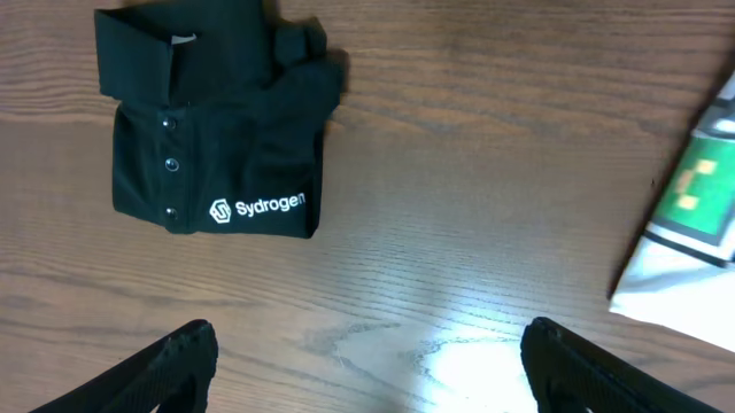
1. Would cropping away the left half of this picture keep the logo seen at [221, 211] in view?
No
2. If this photo were mirrored horizontally, on which side of the logo would the gripper appear, left or right?
Left
